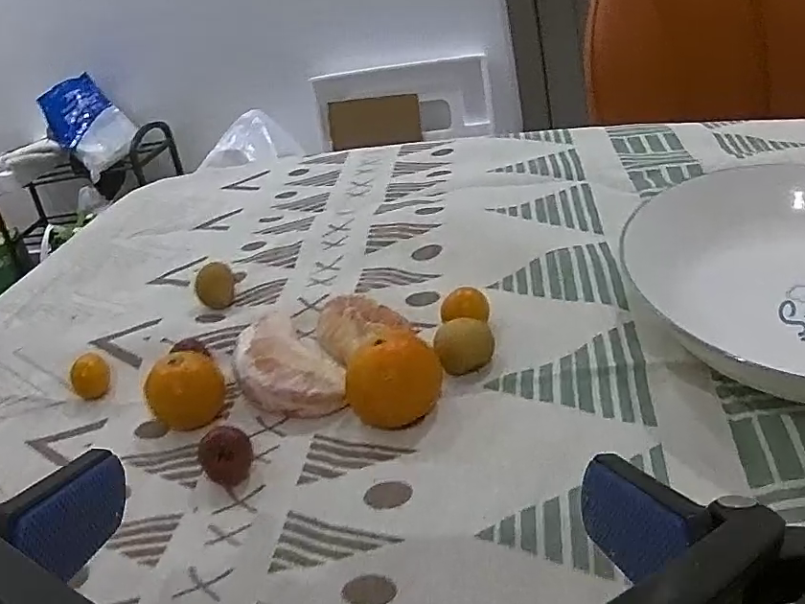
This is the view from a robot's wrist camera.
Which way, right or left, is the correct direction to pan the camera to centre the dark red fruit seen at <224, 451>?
left
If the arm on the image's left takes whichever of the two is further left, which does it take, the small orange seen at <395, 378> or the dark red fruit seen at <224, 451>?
the dark red fruit
